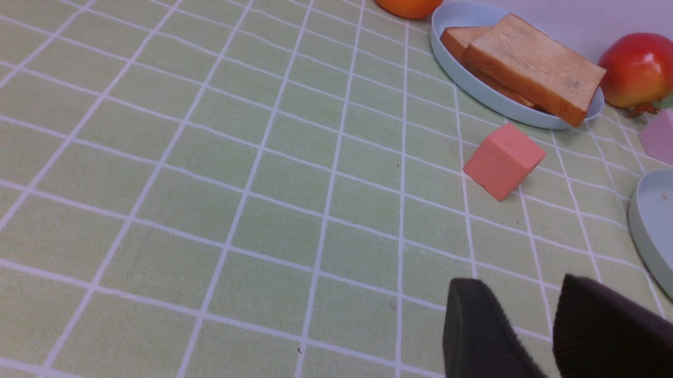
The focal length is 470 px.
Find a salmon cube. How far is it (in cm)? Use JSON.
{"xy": [503, 160], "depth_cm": 32.1}
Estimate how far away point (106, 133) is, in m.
0.259
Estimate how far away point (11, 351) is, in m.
0.176
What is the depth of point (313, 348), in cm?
21.7
